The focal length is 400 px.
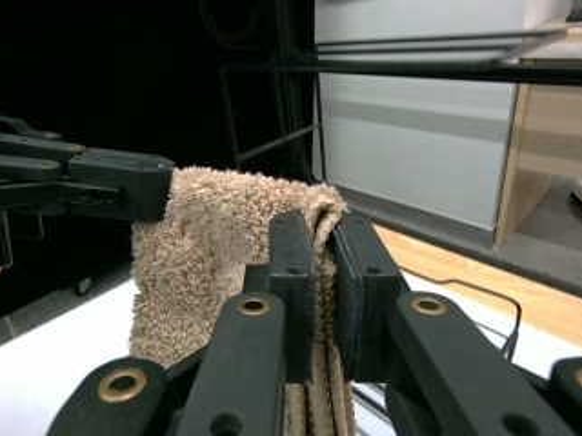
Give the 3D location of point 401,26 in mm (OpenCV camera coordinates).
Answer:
(377, -660, 1362)

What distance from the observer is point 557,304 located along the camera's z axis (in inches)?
16.79

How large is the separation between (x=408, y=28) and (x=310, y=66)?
0.357 metres

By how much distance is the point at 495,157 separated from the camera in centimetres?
134.5

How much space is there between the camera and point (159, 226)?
0.551 feet

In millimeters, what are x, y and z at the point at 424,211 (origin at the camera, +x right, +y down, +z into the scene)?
(547, -26, 1633)

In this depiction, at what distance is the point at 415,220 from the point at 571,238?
55.9cm

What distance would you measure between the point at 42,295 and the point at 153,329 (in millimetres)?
1525

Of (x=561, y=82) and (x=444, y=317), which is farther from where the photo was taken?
(x=561, y=82)

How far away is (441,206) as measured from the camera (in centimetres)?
157.6

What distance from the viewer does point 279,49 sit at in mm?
1383

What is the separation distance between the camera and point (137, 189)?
0.160m

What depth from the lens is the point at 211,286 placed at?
163 millimetres

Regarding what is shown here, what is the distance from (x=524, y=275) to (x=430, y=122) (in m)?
0.623

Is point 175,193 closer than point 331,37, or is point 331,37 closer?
point 175,193

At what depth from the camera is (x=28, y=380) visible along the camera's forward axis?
0.383 metres

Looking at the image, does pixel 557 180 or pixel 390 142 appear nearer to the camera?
pixel 390 142
